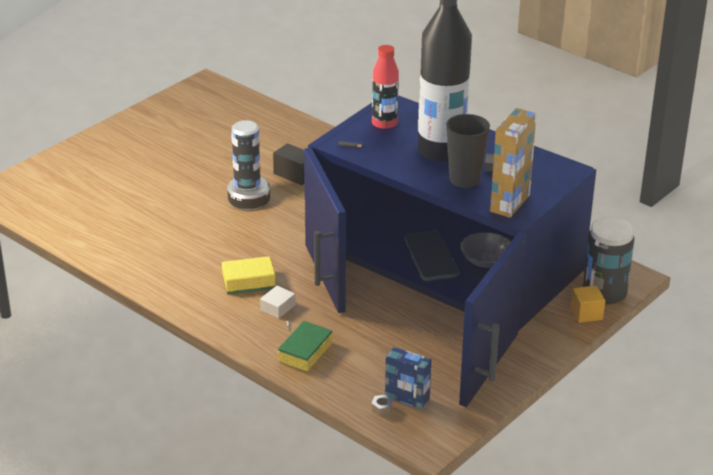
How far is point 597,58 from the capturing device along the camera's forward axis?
521.1 centimetres

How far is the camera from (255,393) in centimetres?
380.8

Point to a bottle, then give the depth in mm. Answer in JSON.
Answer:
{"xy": [443, 78], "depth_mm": 2703}

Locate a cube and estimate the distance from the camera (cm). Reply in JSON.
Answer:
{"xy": [587, 303], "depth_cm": 274.9}

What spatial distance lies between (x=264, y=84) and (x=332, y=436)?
1723 millimetres

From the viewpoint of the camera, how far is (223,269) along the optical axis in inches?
112.22

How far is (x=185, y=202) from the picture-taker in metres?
3.087

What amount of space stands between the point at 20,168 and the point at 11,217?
0.592ft

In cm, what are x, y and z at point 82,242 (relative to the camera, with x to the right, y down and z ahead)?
(-52.6, 0.9, 297.0)

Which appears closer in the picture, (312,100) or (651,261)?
(651,261)

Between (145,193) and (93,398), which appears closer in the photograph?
(145,193)

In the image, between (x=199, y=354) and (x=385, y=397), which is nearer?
(x=385, y=397)

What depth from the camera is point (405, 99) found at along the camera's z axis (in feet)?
9.787

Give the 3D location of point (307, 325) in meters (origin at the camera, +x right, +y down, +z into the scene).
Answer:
(-0.085, 0.154, 2.715)

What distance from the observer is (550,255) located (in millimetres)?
2748

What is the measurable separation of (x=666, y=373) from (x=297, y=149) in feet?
4.156

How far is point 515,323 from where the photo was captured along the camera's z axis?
2.703 m

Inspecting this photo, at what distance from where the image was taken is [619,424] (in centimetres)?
372.4

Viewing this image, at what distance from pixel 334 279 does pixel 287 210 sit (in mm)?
339
